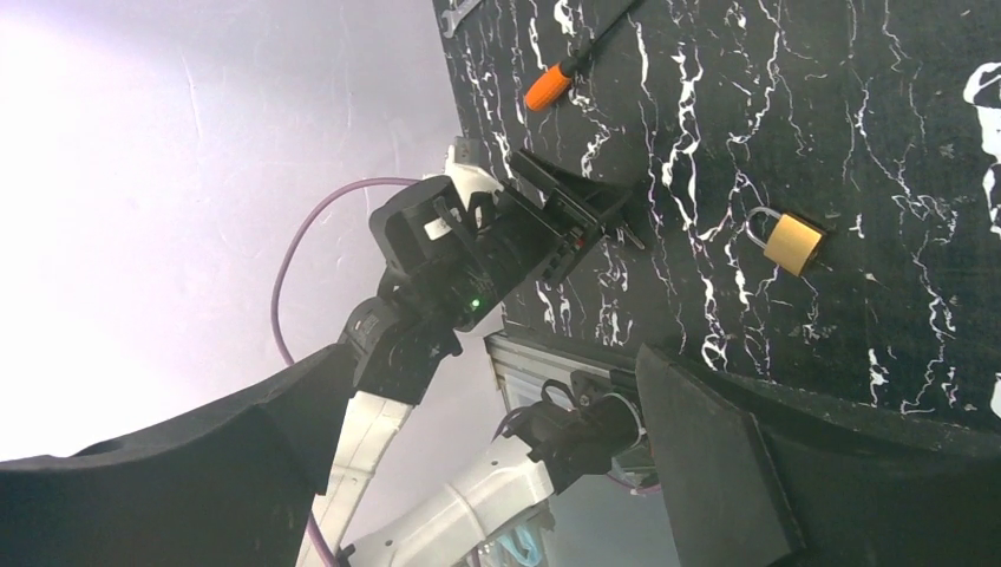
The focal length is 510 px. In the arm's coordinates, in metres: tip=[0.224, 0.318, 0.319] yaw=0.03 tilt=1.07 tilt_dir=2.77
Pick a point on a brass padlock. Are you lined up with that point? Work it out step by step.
Brass padlock: at (790, 248)
Where the gripper would land if lowered straight down: (953, 181)
Gap right in the image: about -0.071 m
Gap up in the image: about -0.067 m
Image right, in the arm's axes = (cos(yaw), sin(yaw)) = (cos(0.03), sin(0.03)) = (1.000, 0.030)
Image up, in the arm's axes = (-sin(yaw), cos(yaw)) = (-0.030, 1.000)
Move = gap right * image right + gap up * image up = -0.071 * (1.000, 0.030) + (-0.067) * (-0.030, 1.000) = (-0.069, -0.069) m
Target = tip + move = (0.224, 0.318) + (-0.069, -0.069) = (0.155, 0.249) m
Distance to move = sqrt((-0.069)^2 + (-0.069)^2) = 0.098 m
Lined up (within 0.02 m)? 0.098 >= 0.02, so no
